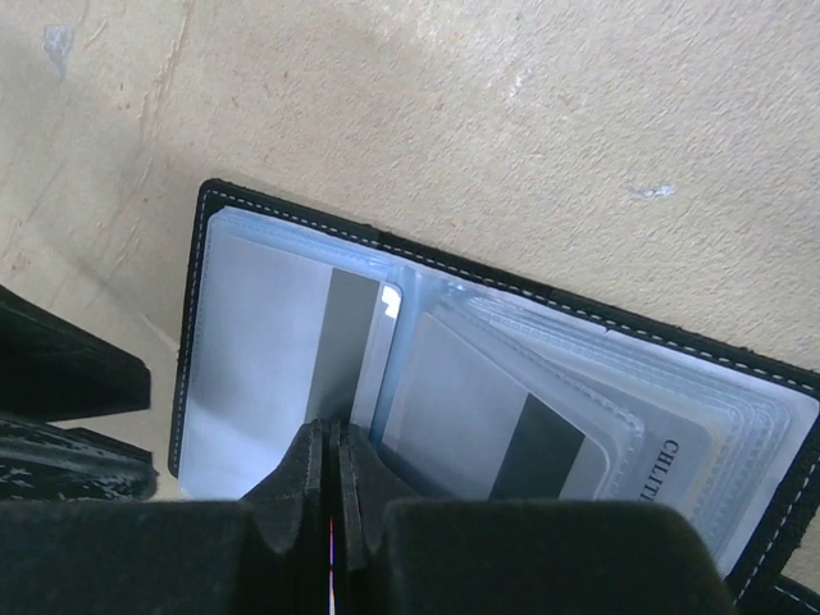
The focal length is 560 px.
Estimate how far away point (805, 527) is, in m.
0.105
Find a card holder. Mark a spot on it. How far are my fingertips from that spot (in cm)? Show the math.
Where the fingertips would meet: pixel (331, 451), depth ≈ 14.6 cm
Card holder: pixel (524, 393), depth ≈ 10.8 cm
Forward = object depth - fingertip depth = 10.8 - 14.6 = -3.8 cm
Right of the fingertips ≈ 3.8 cm
Down from the fingertips ≈ -2.0 cm
Straight-line distance = sqrt(forward^2 + right^2 + down^2) = sqrt((-3.8)^2 + 3.8^2 + (-2.0)^2) = 5.7 cm
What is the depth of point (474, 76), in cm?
12.2
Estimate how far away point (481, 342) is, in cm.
11.7
